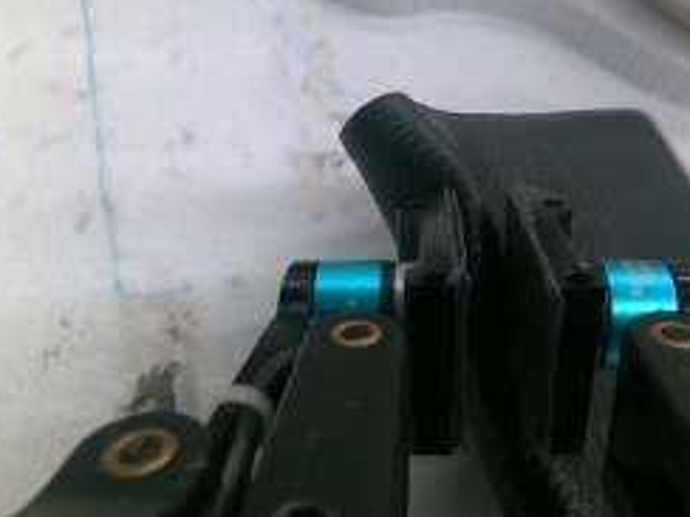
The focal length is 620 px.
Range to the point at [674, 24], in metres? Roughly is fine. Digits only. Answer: 0.22
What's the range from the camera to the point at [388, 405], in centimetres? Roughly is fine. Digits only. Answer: 6
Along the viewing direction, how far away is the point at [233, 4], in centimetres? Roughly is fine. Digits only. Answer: 19
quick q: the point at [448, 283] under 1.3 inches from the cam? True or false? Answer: false
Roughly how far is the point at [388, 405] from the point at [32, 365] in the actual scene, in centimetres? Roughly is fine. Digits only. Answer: 8
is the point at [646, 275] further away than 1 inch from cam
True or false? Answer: true
